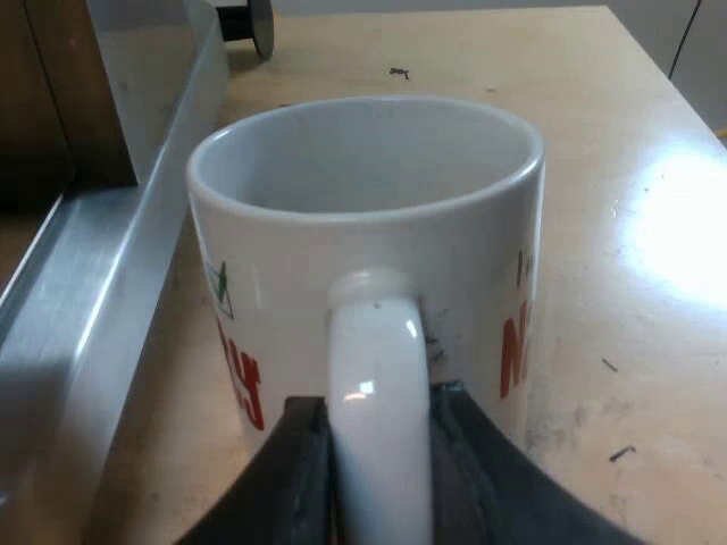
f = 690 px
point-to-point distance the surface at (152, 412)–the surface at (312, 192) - 3.8 in
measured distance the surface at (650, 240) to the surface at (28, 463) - 9.8 in
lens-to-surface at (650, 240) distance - 11.7 in
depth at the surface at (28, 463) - 6.1 in
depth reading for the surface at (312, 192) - 7.4 in
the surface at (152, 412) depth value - 9.0 in
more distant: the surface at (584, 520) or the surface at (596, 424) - the surface at (596, 424)
